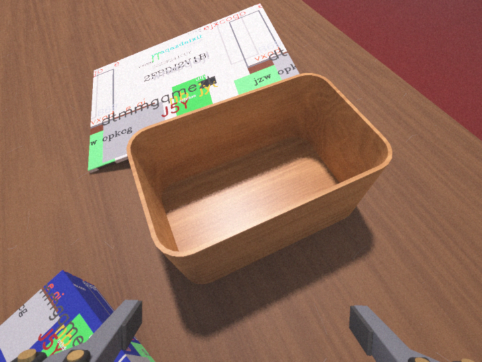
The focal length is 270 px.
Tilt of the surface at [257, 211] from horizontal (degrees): 0
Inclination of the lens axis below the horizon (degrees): 59
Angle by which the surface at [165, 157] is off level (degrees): 90
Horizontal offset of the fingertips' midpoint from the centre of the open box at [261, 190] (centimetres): 10
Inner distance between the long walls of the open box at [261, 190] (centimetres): 10
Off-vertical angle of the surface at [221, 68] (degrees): 78
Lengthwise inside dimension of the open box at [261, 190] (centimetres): 16
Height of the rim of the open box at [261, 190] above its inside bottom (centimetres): 7
